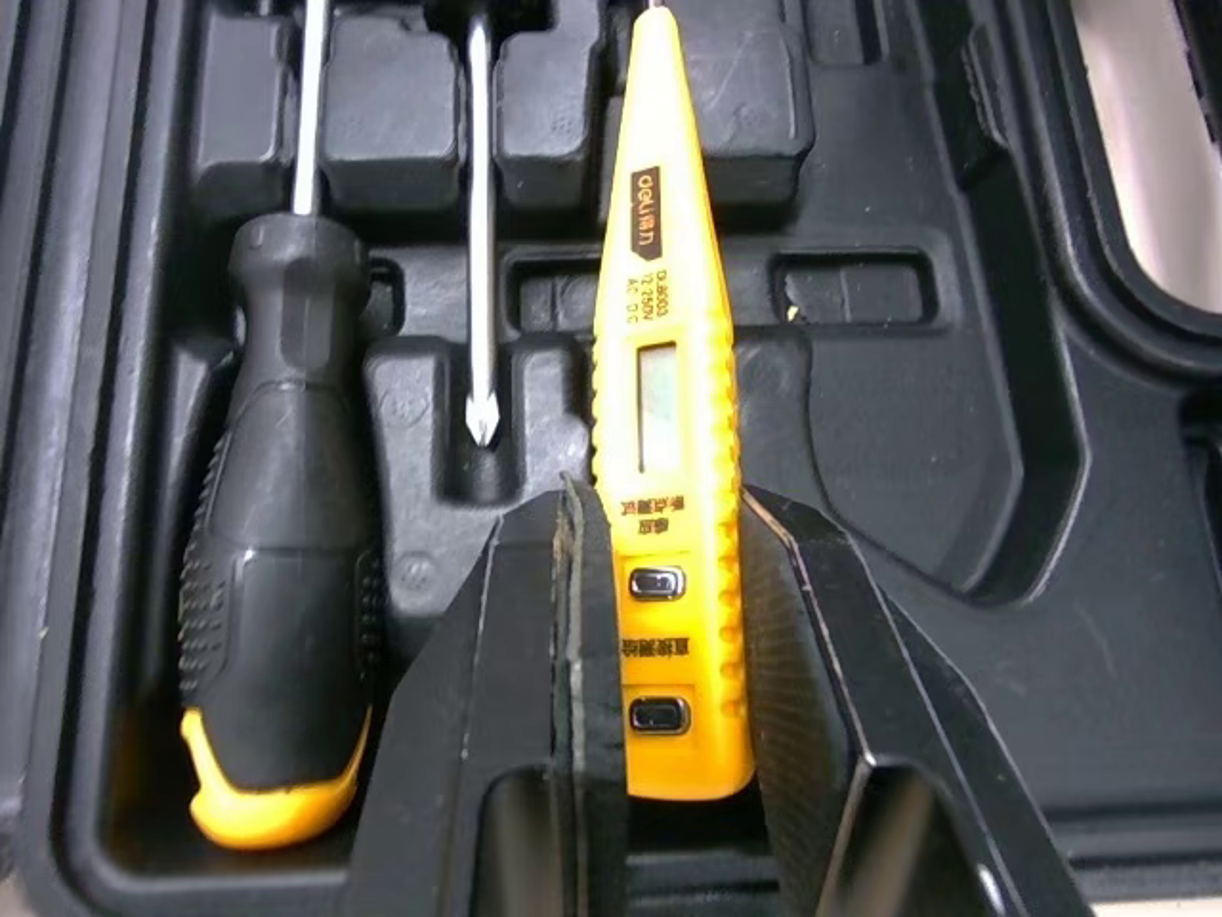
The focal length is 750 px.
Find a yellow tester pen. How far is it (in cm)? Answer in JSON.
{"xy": [659, 381], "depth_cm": 9.6}
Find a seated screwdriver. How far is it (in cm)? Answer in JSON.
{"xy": [275, 575], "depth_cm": 9.5}
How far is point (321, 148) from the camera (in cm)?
11.5
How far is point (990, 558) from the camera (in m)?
0.113
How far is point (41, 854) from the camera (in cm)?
8.3
